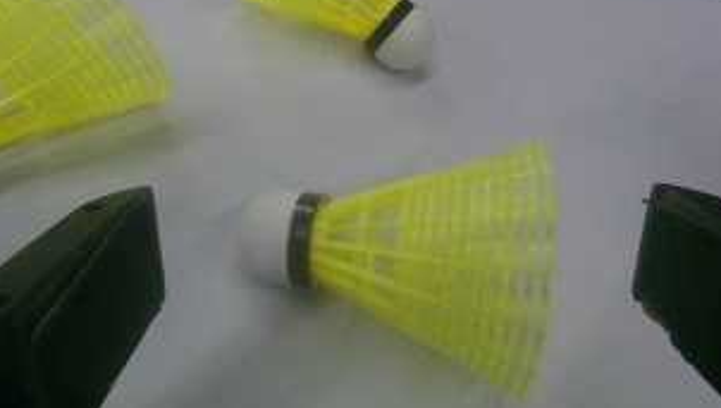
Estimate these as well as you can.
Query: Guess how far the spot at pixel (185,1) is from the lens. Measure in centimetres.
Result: 21.5
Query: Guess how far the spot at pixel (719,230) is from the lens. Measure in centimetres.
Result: 7.0
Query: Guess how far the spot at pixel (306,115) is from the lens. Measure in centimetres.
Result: 19.3
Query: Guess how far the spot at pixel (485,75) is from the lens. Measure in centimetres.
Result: 23.1
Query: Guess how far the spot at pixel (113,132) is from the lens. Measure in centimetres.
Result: 16.9
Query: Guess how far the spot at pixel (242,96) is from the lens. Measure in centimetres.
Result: 19.1
